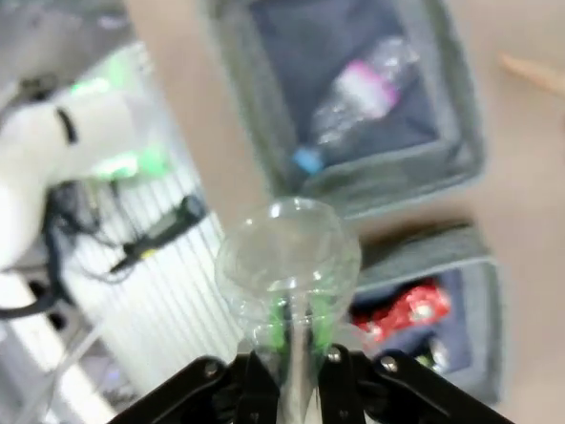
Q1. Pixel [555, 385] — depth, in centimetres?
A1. 44.4 centimetres

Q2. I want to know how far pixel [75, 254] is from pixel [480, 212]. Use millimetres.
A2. 784 millimetres

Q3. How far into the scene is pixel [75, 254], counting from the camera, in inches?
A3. 27.4 inches

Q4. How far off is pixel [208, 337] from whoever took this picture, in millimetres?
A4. 710 millimetres

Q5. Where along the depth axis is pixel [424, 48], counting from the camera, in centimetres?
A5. 32.8 centimetres

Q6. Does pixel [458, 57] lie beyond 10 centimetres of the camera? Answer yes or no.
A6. yes

